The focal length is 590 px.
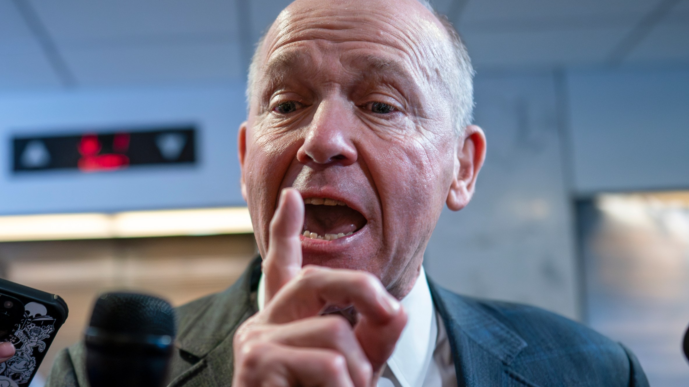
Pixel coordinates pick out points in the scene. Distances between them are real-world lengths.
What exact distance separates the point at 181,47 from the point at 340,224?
2379 mm

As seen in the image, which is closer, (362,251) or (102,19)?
(362,251)

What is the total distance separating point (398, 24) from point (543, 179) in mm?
2628

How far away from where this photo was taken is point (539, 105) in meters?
3.49

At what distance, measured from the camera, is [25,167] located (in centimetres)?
350

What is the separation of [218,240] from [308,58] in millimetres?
3017

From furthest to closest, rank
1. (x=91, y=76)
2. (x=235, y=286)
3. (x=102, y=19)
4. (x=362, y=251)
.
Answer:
(x=91, y=76) → (x=102, y=19) → (x=235, y=286) → (x=362, y=251)

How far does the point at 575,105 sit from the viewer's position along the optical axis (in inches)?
137

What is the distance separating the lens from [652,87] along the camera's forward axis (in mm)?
3524

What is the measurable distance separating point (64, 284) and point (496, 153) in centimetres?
281

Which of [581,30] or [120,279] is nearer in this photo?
[581,30]

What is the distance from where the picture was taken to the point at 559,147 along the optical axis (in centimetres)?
347

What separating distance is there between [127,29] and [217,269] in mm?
1653

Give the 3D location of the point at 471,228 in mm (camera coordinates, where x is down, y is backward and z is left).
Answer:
(201, -3375, -727)

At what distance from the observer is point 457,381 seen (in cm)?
113

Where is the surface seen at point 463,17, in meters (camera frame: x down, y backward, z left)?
(-0.84, -2.81, -0.57)

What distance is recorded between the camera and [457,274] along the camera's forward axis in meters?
3.35

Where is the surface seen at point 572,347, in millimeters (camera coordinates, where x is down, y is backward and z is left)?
(332, -1274, -490)

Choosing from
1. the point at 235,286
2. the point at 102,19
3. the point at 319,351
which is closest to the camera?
the point at 319,351

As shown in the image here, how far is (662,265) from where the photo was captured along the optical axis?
3470 mm

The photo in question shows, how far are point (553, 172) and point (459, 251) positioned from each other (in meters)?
0.73

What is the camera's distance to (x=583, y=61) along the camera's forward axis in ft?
11.0
